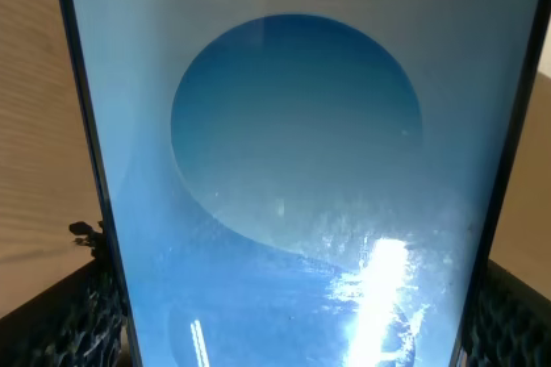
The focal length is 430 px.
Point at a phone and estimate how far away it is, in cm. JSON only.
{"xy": [305, 29], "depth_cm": 7.1}
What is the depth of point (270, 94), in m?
0.075
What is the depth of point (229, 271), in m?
0.088
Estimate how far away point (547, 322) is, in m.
0.069
